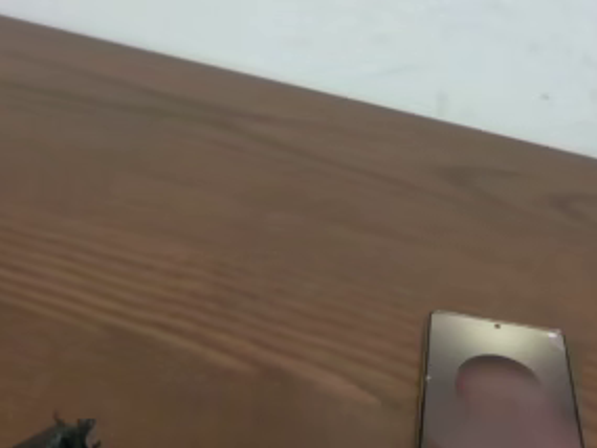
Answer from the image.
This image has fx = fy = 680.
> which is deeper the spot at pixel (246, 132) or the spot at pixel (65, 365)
The spot at pixel (246, 132)
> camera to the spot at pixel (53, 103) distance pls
Roughly 54.8cm
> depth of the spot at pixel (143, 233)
Roughly 41.7cm
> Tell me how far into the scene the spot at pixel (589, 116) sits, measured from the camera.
Roughly 56.0cm
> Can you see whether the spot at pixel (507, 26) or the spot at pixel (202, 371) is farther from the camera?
The spot at pixel (507, 26)
